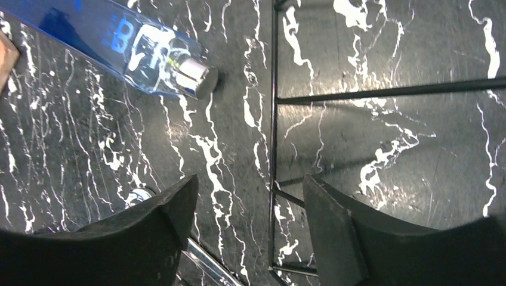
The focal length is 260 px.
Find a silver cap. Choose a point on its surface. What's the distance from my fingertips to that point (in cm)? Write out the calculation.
Where the fingertips would meet: pixel (239, 176), depth ~ 14.9 cm
Silver cap: pixel (196, 75), depth ~ 21.9 cm
Ahead = object depth - fingertip depth = 21.9 - 14.9 = 7.0 cm
Right of the fingertips ~ -4.1 cm
Down from the fingertips ~ -7.7 cm
Total distance = sqrt(ahead**2 + right**2 + down**2) = sqrt(7.0**2 + (-4.1)**2 + (-7.7)**2) = 11.2 cm
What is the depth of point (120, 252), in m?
0.06
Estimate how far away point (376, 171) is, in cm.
22.7
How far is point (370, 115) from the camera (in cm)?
22.4
